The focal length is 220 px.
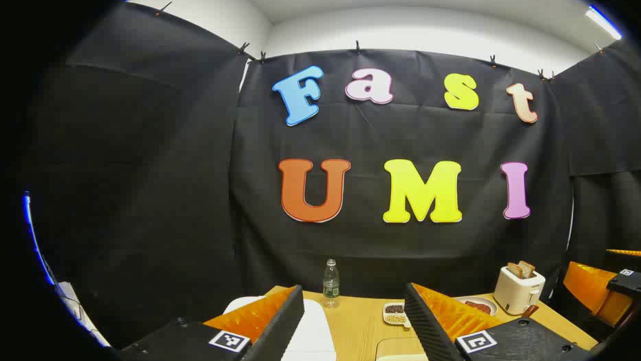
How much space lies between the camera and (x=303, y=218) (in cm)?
88.3

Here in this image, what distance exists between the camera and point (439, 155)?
79.3 centimetres

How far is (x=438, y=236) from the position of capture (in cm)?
74.4

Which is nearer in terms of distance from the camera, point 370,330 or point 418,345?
point 418,345

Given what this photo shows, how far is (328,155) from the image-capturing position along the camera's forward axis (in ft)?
2.99

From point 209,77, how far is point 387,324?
130.2 centimetres

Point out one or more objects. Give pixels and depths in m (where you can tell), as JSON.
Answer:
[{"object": "table", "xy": [356, 347], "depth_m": 0.401}, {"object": "rice cooker", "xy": [304, 347]}]

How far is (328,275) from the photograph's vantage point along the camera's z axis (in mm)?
659

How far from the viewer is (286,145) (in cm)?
96.5

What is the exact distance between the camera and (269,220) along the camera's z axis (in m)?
0.90

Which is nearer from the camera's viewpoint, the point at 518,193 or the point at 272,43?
the point at 518,193

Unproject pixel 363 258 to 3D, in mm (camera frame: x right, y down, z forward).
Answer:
(161, 348, 796)

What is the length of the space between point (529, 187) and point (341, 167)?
2.793 ft

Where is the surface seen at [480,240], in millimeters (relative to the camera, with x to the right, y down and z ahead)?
(644, 282, 691)

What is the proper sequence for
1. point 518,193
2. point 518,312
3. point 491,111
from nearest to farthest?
1. point 518,312
2. point 518,193
3. point 491,111

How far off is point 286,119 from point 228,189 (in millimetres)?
447

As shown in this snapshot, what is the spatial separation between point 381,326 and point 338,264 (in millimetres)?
352

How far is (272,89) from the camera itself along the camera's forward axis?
1.02m
